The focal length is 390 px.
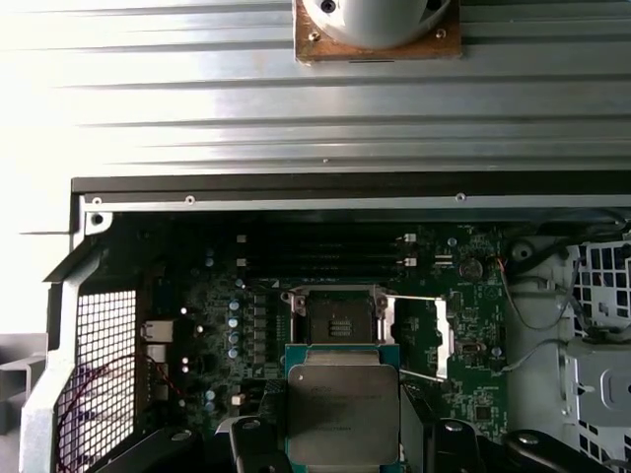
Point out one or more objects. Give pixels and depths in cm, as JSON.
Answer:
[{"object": "cpu", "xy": [343, 414], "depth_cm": 14.7}]

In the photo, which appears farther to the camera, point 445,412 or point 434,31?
point 434,31

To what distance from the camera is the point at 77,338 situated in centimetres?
21.8

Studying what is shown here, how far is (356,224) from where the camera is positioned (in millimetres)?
345

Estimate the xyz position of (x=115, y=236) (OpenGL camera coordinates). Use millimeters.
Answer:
(-121, 3, -234)

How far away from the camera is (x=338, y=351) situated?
0.173 metres

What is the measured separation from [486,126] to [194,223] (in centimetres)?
28.6

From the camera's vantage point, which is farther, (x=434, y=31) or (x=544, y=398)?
(x=434, y=31)

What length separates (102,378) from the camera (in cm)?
26.4

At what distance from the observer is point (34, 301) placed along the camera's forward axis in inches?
14.10

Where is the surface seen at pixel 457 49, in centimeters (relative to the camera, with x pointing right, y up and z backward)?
(13.5, 18.2, -36.7)

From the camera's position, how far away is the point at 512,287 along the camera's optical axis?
355mm

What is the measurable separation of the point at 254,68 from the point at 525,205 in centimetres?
28.9

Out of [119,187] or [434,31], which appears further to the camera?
[434,31]

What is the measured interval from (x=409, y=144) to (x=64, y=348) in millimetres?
314

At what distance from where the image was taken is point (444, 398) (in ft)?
1.092

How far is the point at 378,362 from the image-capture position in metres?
0.157

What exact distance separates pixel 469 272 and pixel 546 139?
0.152 m
